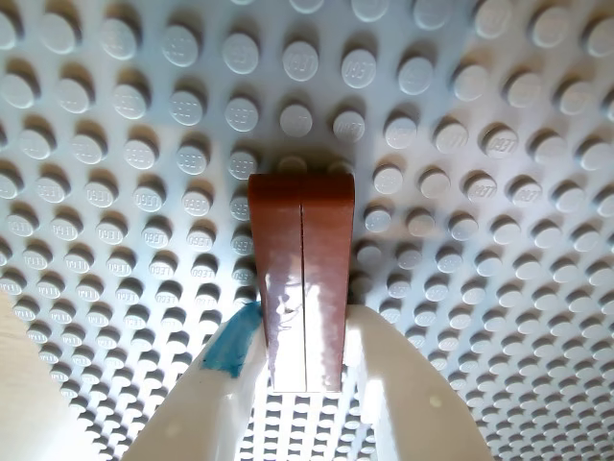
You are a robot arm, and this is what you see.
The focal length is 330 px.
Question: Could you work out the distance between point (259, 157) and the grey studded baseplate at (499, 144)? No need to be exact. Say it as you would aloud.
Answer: seven centimetres

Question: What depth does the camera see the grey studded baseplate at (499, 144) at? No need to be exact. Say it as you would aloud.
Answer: ten centimetres

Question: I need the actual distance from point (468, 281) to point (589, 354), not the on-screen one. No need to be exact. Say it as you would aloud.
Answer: eight centimetres

